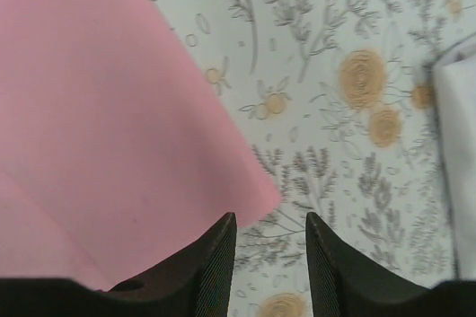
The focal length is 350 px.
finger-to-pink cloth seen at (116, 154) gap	4 inches
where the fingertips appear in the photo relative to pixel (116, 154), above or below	below
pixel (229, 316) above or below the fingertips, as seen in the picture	below
